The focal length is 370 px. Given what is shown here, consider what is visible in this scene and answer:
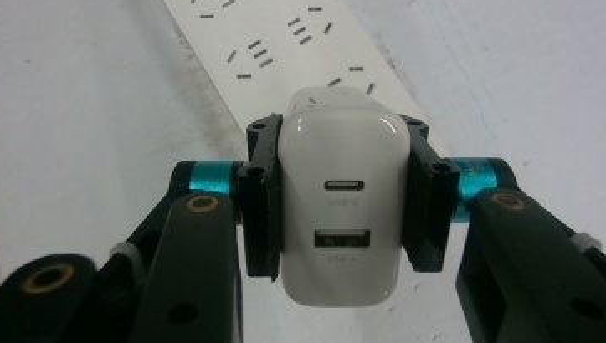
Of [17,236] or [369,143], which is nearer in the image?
[369,143]

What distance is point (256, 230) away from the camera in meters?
0.084

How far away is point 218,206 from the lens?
0.074 metres

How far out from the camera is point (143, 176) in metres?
0.218

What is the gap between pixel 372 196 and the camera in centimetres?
9.3

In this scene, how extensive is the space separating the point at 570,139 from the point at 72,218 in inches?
11.90

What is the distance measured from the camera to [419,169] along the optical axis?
87 mm

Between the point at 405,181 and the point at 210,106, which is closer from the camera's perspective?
the point at 405,181

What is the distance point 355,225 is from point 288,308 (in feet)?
0.423

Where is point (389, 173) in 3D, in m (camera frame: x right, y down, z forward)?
(0.022, 0.000, 0.091)

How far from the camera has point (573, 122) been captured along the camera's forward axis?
221 mm

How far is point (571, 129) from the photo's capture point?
0.722 feet

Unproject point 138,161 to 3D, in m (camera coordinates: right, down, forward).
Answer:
(-0.099, -0.006, 0.219)

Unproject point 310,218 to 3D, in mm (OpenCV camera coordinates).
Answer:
(2, 12, 96)

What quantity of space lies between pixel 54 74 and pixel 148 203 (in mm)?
105

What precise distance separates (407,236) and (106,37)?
23.0cm

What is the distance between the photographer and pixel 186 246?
0.063 meters

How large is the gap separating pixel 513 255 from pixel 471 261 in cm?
1.6

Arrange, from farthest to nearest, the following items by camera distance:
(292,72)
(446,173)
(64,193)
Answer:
1. (64,193)
2. (292,72)
3. (446,173)

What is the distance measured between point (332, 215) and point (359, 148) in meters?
0.019

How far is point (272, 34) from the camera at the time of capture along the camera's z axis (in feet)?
0.654

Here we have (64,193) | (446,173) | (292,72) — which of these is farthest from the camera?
(64,193)

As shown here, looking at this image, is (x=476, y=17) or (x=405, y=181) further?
(x=476, y=17)
